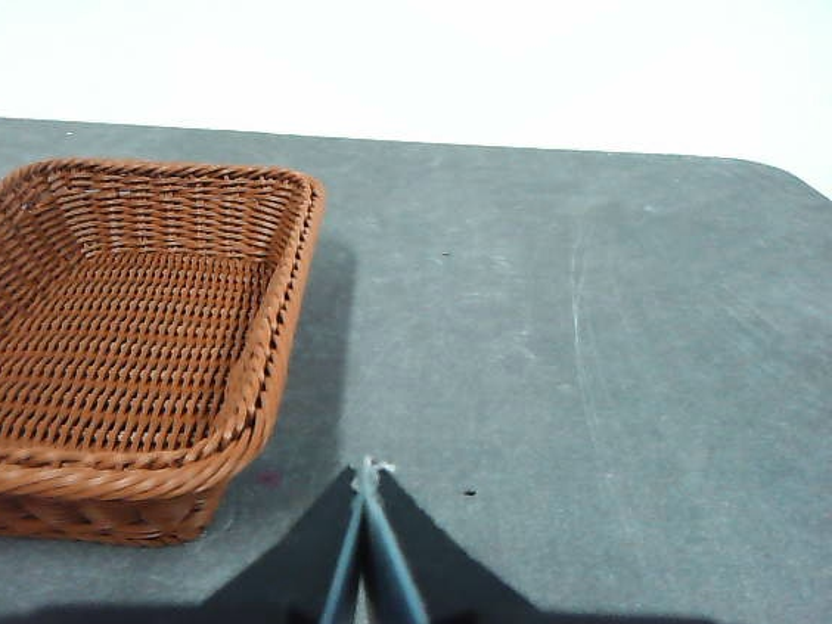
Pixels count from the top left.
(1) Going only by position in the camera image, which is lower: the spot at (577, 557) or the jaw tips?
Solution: the spot at (577, 557)
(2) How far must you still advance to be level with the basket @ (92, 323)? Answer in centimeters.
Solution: ~23.4 centimeters
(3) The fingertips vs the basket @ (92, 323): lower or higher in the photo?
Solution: lower
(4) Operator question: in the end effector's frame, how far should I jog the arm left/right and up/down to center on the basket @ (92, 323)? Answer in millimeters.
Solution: left: 154 millimeters / down: 46 millimeters
